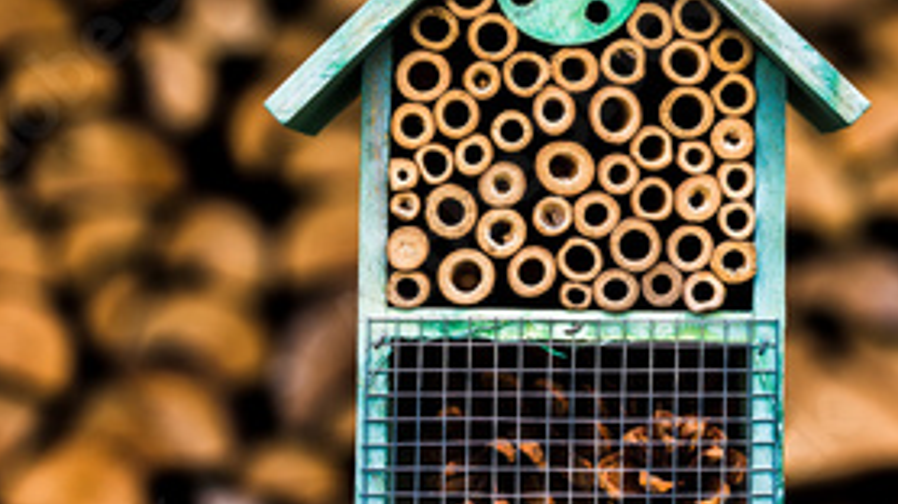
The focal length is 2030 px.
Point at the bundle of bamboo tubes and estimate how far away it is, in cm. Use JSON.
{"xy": [570, 159], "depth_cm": 69.1}
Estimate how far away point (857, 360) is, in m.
0.875
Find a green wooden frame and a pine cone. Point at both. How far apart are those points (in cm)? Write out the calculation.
Green wooden frame: at (570, 327), depth ≈ 68.3 cm
Pine cone: at (676, 483), depth ≈ 69.8 cm
Gap in the image plane ≈ 6.6 cm
Depth gap = 69.8 − 68.3 = 1.5 cm
Total distance = √(gap in the image plane² + depth gap²) = √(6.6² + 1.5²) = 6.8 cm
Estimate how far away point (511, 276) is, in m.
0.683
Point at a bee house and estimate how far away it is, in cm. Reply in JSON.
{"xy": [566, 240], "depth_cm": 69.0}
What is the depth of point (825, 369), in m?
0.871
